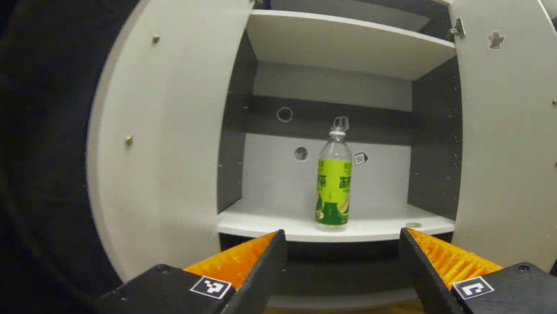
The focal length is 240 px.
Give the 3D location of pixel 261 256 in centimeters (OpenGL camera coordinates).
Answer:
(-1.4, -6.3, -12.3)

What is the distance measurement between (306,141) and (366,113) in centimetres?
18.7

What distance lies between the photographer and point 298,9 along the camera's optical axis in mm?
511

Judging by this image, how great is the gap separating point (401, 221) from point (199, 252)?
0.39 meters

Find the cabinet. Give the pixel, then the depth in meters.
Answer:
(346, 46), 0.447 meters

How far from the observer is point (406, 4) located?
0.40m

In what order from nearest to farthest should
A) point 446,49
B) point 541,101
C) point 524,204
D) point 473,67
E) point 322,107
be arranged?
point 541,101 < point 524,204 < point 473,67 < point 446,49 < point 322,107

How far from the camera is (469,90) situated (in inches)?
12.52

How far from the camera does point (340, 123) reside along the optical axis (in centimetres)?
60.1

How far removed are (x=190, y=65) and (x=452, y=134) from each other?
1.605 feet

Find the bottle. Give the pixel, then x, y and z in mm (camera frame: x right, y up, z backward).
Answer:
[333, 178], at (86, -39, -365)

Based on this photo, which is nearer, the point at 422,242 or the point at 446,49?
the point at 422,242

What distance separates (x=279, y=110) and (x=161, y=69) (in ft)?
1.50

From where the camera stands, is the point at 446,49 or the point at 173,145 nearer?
the point at 173,145

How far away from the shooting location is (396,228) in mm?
380

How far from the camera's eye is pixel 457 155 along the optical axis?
1.211 ft

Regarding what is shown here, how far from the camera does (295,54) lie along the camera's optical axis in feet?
1.72

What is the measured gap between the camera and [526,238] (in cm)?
16.7

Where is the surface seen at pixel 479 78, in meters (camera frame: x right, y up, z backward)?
(0.352, 0.156, -0.283)
